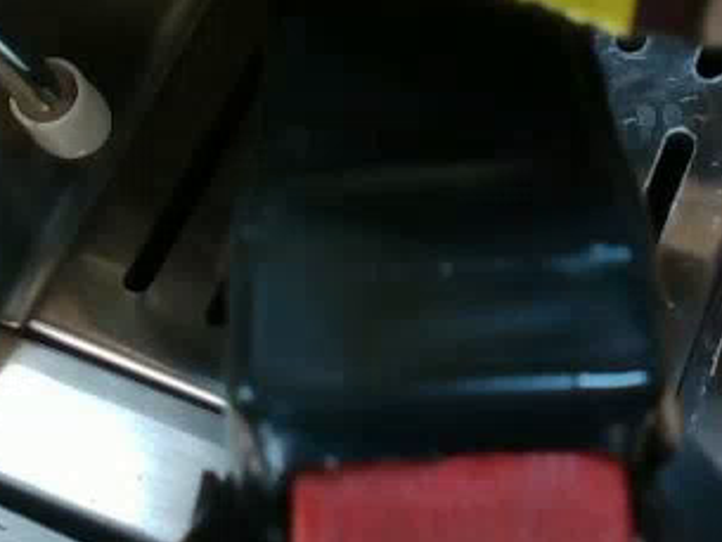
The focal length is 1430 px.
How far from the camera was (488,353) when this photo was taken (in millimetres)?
92

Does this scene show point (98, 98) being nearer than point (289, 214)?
No

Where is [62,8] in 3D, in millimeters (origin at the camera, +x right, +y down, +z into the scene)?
(-48, -43, 234)

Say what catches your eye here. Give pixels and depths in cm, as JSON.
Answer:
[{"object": "dark handle", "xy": [441, 287], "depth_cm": 9.5}]

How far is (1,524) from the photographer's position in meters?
0.243

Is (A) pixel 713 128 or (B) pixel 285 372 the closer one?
(B) pixel 285 372

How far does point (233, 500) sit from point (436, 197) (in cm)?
2.5

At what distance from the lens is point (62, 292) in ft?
0.832

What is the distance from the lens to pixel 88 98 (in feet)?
0.764

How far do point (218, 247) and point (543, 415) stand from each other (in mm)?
168

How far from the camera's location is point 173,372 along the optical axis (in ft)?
0.804

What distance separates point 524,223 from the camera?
3.84 inches

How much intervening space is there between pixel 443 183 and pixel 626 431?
0.069 ft

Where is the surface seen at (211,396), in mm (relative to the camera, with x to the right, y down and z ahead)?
(-25, 21, 243)

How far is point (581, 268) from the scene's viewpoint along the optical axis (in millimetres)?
96

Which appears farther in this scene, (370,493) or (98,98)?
(98,98)

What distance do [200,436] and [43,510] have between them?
0.029 meters

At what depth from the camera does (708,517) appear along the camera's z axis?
9.5 cm
